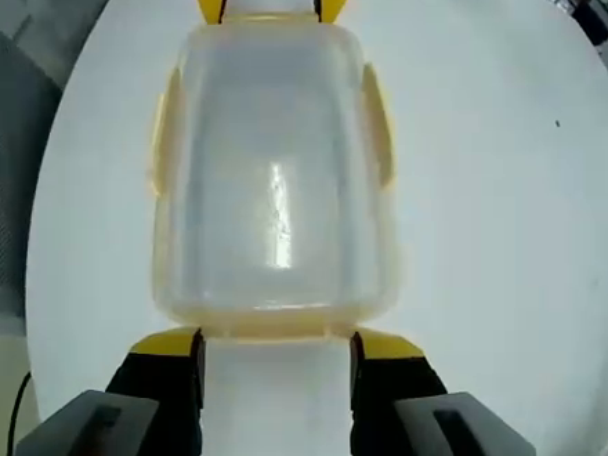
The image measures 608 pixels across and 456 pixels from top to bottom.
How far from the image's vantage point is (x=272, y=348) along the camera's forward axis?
178 millimetres

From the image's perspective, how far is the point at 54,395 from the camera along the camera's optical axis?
144mm

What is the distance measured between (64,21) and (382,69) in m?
0.378

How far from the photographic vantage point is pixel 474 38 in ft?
0.894

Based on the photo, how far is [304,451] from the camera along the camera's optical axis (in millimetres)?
164

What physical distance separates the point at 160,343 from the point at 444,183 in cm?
22.1

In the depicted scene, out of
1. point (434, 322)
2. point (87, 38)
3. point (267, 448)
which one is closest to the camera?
point (267, 448)

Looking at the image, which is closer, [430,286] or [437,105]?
[430,286]

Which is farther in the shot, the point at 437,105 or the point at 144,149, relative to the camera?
the point at 437,105

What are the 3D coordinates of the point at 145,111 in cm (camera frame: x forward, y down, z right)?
(20.1, -9.5, -12.9)

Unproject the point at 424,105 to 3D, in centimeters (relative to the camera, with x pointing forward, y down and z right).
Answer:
(23.2, -10.6, 11.2)

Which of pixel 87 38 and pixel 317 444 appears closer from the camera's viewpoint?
pixel 317 444

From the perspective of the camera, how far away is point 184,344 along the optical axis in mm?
87

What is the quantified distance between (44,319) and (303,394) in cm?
20.8

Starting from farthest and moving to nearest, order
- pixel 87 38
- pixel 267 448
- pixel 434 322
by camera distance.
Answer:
pixel 87 38 > pixel 434 322 > pixel 267 448

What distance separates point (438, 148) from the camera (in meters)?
0.223

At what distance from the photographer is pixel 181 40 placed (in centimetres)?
22.0

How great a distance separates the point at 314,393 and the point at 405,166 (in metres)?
0.177

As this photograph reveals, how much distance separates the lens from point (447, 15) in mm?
275

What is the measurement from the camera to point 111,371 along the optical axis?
0.160m

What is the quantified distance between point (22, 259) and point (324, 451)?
0.292m

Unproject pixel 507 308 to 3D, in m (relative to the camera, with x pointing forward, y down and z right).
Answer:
(0.203, 0.073, 0.178)

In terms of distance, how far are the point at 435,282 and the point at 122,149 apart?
261 mm
